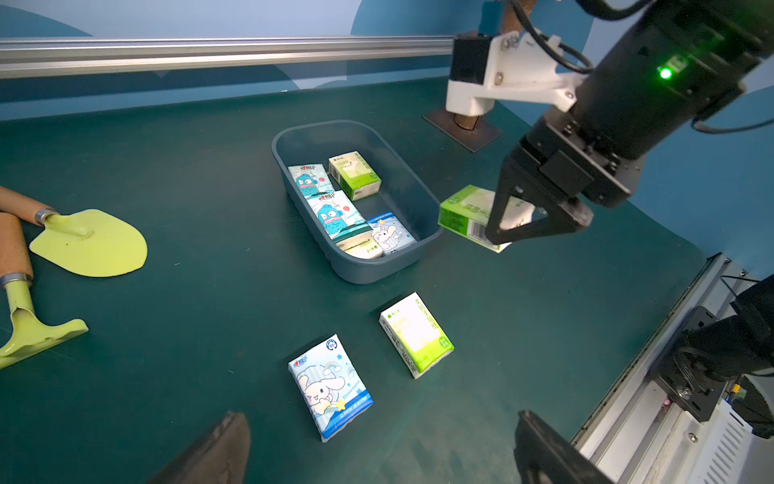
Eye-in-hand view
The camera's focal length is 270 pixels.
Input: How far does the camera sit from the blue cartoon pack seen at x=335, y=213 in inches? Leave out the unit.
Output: 13.1
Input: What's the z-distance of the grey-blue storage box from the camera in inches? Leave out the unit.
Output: 12.4
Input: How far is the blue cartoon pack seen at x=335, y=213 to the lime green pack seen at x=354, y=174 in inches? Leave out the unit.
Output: 3.8
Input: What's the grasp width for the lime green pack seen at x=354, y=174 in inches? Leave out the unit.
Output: 3.0
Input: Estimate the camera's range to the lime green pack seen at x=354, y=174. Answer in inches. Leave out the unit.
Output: 15.8
